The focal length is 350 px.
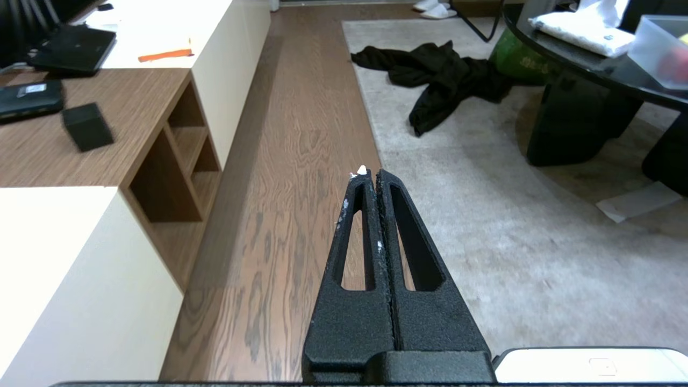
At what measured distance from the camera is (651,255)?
2.855ft

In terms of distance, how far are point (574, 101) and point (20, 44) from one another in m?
1.279

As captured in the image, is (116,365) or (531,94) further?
(531,94)

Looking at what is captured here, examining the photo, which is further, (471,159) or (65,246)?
(471,159)

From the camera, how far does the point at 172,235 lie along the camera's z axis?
0.739m

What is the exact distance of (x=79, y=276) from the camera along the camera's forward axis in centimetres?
39.3

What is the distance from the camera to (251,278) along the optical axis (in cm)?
82.9

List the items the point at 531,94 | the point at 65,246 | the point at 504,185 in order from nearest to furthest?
1. the point at 65,246
2. the point at 504,185
3. the point at 531,94

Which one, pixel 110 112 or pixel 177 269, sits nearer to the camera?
pixel 110 112

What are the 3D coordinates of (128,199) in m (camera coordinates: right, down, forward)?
(-0.294, -0.001, 0.484)

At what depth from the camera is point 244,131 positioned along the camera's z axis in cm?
124.6

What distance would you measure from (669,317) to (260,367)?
2.870ft

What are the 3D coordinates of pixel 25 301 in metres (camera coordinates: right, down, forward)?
(-0.315, 0.100, 0.351)

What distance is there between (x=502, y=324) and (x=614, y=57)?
0.608m

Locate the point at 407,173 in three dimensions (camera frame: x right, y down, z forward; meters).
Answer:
(0.201, -0.084, 1.088)

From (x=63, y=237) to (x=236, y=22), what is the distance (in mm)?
856

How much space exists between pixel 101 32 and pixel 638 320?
4.345 ft

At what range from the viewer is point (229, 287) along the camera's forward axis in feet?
2.665

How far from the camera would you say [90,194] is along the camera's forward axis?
448 mm

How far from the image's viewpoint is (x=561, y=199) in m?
1.010

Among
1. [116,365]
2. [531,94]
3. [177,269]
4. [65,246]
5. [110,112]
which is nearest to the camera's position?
[65,246]

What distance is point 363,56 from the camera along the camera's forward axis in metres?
1.607

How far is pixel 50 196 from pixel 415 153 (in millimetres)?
949
